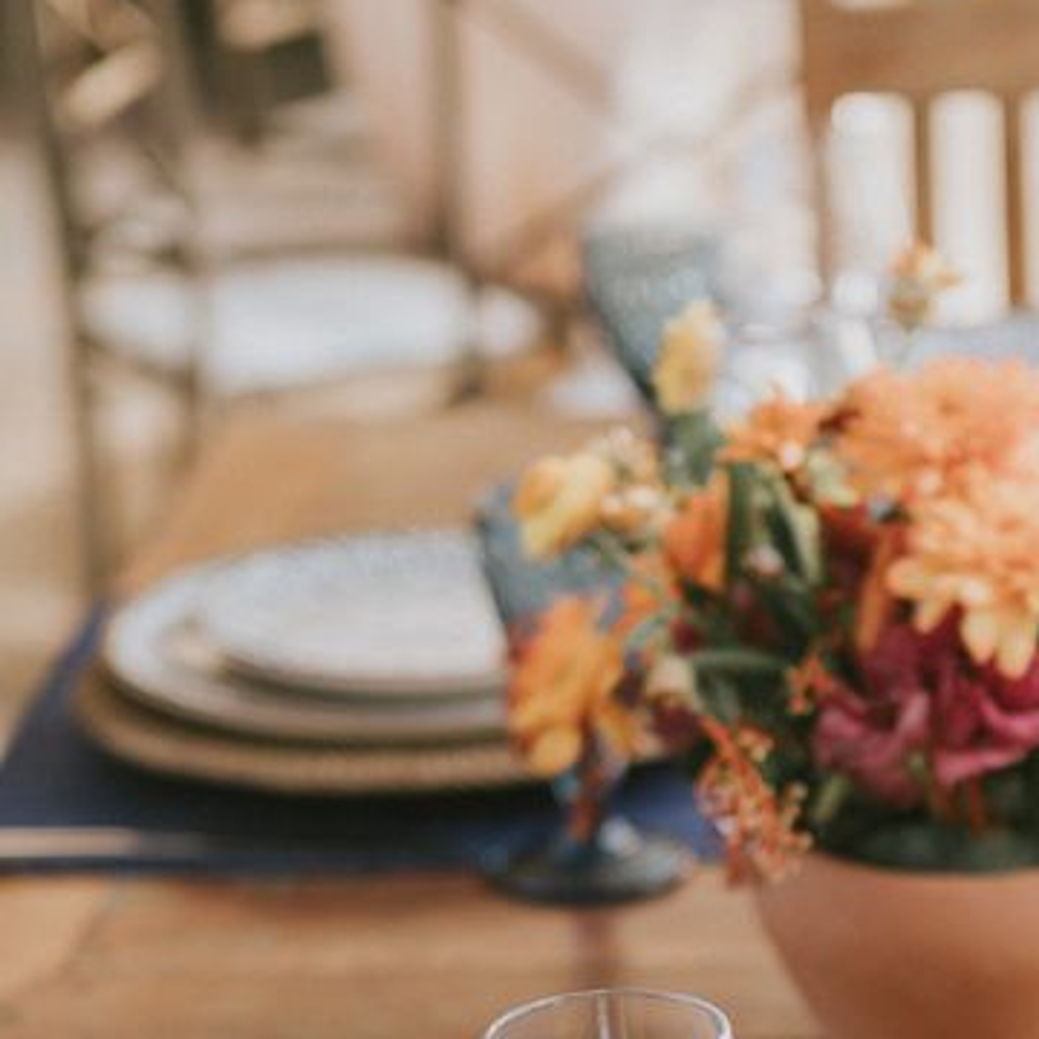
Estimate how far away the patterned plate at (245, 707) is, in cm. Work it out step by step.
Opposite edges: (151, 586), (489, 743)
Physical size ≈ 16.4 cm
Size in the image = √((489 - 151)² + (743 - 586)²) = 373 px
Focal length ≈ 4670 px
Depth = focal length × physical size / size in the image = 4670 × 16.4 / 373 = 205.3 cm
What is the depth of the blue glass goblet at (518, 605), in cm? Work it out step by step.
Opposite edges: (510, 489), (529, 902)
Physical size ≈ 16.9 cm
Size in the image = √((529 - 510)² + (902 - 489)²) = 413 px
Depth = focal length × physical size / size in the image = 4670 × 16.9 / 413 = 191.1 cm
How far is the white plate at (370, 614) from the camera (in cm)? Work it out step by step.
Opposite edges: (197, 624), (496, 610)
Physical size ≈ 14.0 cm
Size in the image = √((496 - 197)² + (624 - 610)²) = 299 px
Depth = focal length × physical size / size in the image = 4670 × 14.0 / 299 = 218.7 cm
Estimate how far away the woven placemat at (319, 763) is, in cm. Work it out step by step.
Opposite edges: (71, 702), (527, 784)
Physical size ≈ 19.9 cm
Size in the image = √((527 - 71)² + (784 - 702)²) = 463 px
Depth = focal length × physical size / size in the image = 4670 × 19.9 / 463 = 200.7 cm
